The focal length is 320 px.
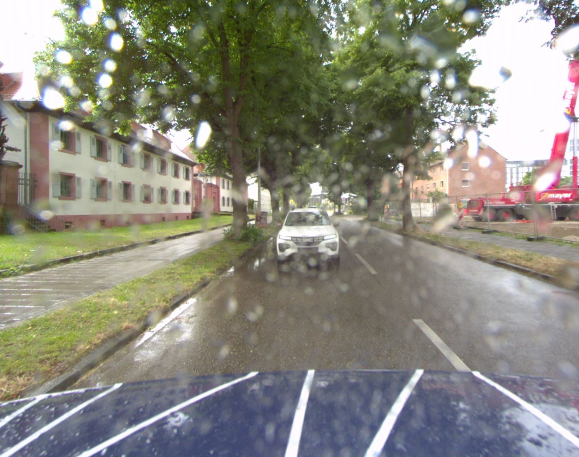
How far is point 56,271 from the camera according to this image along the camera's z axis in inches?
325

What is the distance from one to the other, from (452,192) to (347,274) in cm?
4984

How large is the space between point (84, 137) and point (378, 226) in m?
21.4

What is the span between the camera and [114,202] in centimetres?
2555

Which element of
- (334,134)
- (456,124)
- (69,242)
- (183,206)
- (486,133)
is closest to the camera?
(69,242)

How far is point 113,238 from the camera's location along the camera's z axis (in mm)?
13852

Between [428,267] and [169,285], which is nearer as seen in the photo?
[169,285]

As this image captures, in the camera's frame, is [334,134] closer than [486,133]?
No

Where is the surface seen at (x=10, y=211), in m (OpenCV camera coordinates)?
(-13.80, -0.91, 17.09)

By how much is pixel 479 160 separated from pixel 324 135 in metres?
30.4

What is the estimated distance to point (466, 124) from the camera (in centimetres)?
1710

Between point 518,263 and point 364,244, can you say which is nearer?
point 518,263

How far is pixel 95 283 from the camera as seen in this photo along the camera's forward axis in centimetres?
716

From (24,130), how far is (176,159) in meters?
17.5

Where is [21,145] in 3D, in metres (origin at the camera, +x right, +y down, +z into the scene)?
(-14.79, -4.67, 18.83)

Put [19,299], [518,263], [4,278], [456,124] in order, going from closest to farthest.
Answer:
[19,299], [4,278], [518,263], [456,124]

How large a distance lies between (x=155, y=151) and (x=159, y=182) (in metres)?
3.09

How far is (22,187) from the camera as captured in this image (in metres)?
18.8

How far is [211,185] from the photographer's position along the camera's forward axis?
4940 centimetres

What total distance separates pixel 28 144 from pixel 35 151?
1.87 ft

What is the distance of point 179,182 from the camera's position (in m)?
37.2

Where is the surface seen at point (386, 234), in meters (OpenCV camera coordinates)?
(5.67, 0.36, 18.21)

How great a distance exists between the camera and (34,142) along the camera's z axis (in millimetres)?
18726
